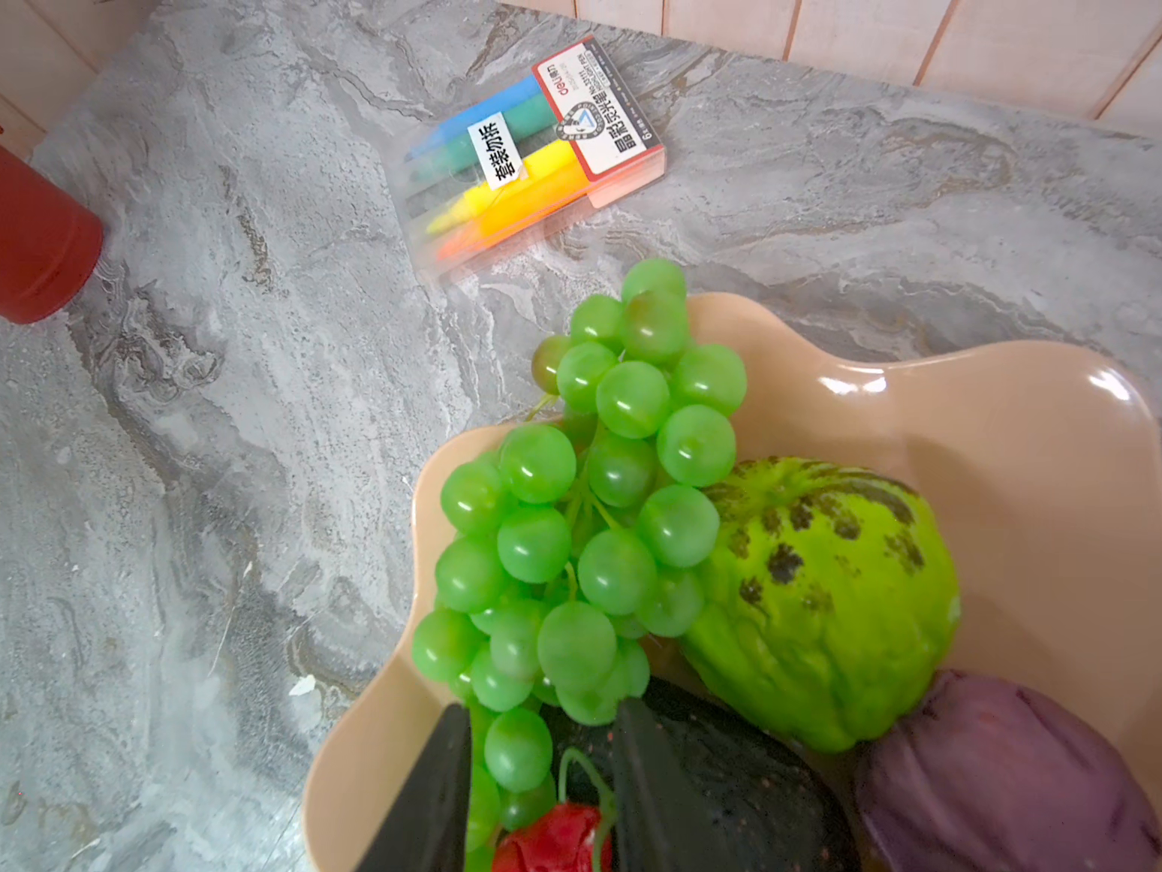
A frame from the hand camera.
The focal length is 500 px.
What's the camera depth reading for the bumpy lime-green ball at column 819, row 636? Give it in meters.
Roughly 0.114 meters.

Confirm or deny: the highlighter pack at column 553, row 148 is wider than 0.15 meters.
No.

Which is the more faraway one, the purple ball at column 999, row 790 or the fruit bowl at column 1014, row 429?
The fruit bowl.

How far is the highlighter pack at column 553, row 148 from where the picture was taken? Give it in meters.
Roughly 0.259 meters.

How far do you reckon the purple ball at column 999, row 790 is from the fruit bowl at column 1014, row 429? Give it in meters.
Roughly 0.086 meters.

